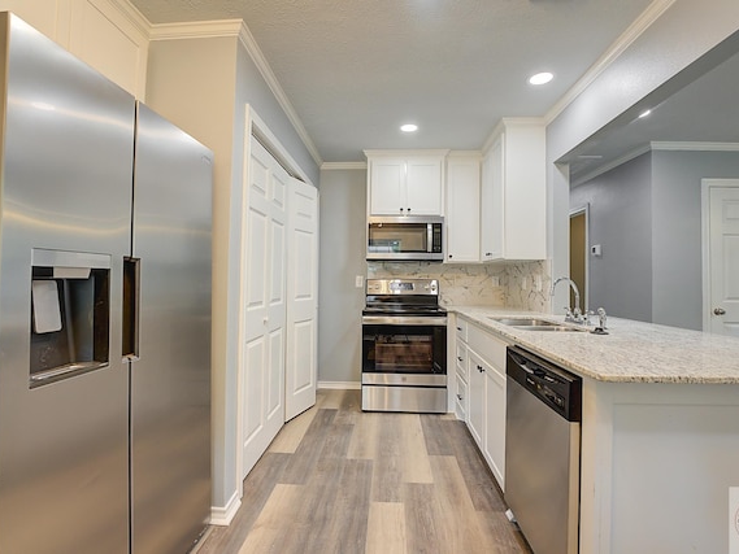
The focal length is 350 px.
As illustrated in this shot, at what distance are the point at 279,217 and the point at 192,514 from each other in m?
1.85

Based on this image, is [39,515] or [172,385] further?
[172,385]

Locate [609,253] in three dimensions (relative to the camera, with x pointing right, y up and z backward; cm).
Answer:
(258, 25, -358)

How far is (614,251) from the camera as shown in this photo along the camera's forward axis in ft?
11.5

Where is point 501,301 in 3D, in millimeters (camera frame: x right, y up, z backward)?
(1423, -263, -3636)

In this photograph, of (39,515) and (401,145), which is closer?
(39,515)

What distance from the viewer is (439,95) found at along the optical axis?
2359 millimetres

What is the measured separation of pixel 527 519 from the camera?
4.71ft

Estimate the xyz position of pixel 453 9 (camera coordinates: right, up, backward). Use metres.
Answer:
(0.40, 1.25, -1.60)

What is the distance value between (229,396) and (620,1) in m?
2.58

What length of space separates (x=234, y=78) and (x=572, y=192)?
4.10 meters

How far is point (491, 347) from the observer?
2032mm

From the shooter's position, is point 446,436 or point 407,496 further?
point 446,436

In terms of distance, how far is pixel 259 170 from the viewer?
2.21m

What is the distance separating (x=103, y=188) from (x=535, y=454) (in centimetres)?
177

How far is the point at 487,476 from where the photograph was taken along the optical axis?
81.5 inches

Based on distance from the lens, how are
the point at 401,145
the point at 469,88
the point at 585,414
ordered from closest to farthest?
1. the point at 585,414
2. the point at 469,88
3. the point at 401,145

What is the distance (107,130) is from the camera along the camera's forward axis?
3.61 ft

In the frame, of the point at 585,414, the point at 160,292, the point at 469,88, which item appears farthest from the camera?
the point at 469,88

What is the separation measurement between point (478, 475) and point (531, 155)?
2.36 meters

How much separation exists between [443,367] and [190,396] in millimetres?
2101

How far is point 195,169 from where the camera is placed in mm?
1534

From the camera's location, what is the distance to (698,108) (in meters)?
2.42
